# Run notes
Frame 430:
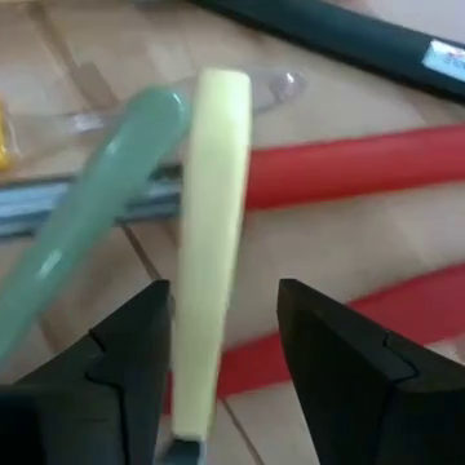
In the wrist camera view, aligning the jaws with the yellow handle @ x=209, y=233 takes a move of 1 cm to the left and 2 cm up.
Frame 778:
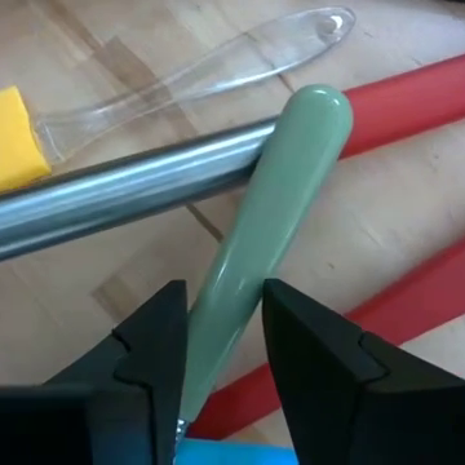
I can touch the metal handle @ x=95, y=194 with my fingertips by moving 4 cm to the left, 2 cm up and 2 cm forward.
